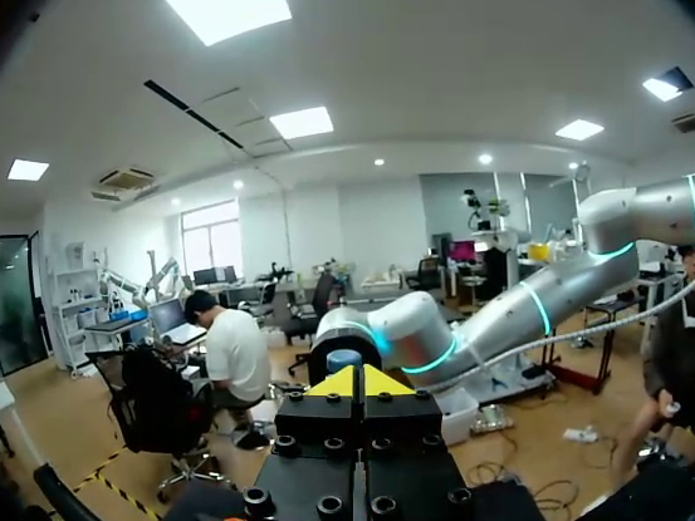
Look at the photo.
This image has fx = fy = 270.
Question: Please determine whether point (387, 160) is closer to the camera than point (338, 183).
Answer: Yes

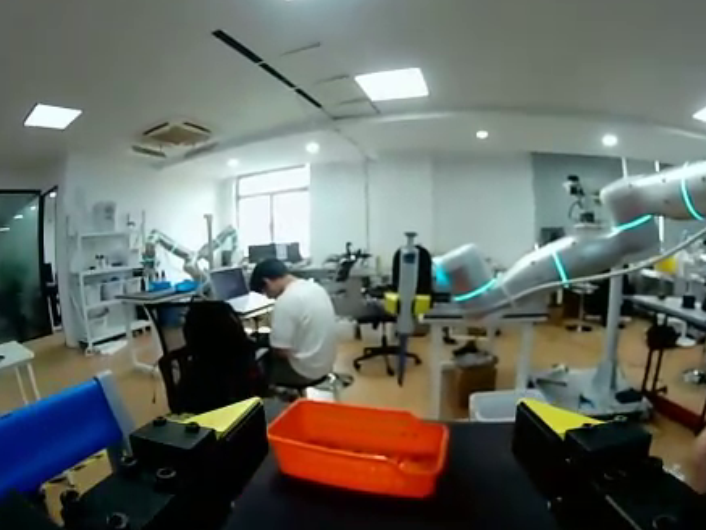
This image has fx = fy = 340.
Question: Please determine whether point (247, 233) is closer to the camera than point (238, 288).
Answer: No

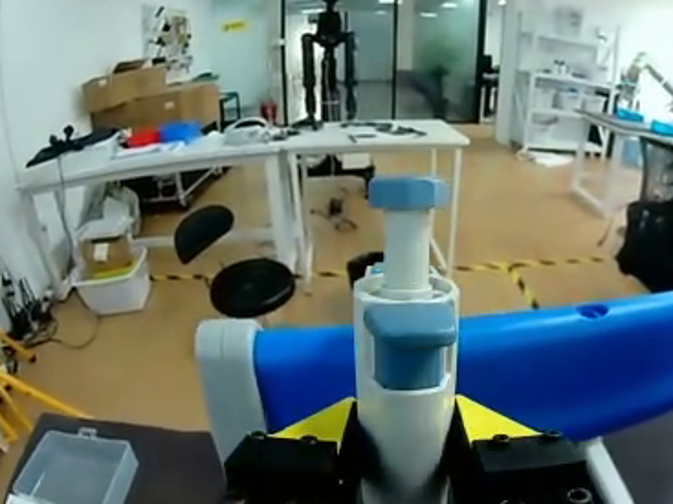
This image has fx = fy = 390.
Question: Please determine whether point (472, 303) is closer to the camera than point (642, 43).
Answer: Yes

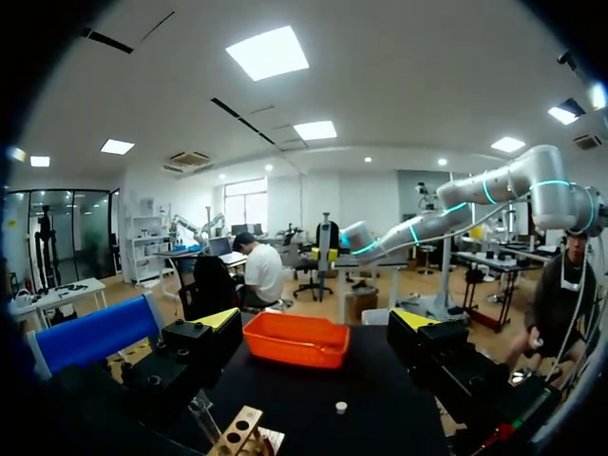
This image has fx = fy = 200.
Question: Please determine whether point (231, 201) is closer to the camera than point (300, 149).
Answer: No

